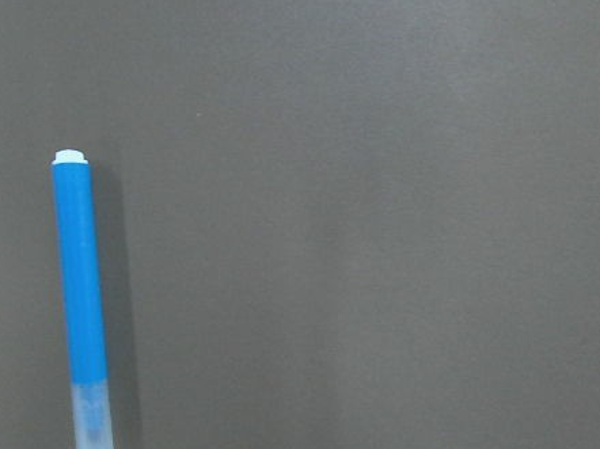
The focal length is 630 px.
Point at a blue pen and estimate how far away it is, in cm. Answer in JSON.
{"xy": [73, 196], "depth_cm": 26.6}
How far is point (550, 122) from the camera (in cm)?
26.4
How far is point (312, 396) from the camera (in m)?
0.267
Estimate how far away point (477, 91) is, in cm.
26.7
